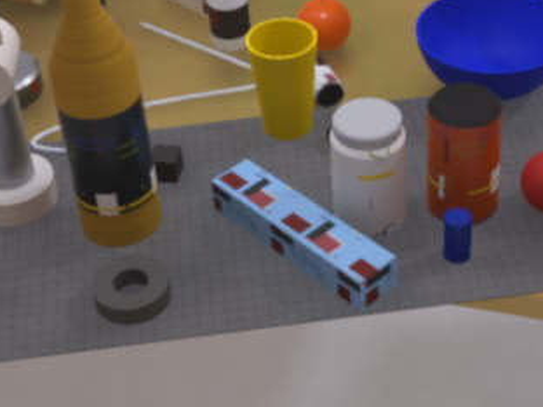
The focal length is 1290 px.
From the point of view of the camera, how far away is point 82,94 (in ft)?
3.562

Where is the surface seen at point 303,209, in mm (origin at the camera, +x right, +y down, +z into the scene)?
(29, 5, 1169)

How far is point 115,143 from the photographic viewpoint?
3.686ft

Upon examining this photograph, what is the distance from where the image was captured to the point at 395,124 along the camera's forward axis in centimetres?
111.9

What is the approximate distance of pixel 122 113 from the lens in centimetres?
110.9

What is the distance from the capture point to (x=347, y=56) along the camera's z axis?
1.409 metres

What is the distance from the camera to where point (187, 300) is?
114.3cm

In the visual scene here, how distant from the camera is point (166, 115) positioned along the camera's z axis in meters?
1.351

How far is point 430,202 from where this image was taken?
46.93 inches

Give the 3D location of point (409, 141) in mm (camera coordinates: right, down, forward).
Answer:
(139, -62, 1288)
